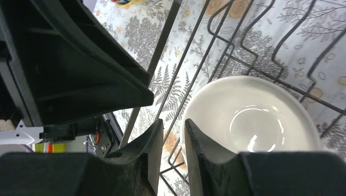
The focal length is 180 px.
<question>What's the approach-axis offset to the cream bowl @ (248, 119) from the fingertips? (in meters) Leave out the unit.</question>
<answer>0.03</answer>
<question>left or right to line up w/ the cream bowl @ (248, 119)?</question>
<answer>right</answer>
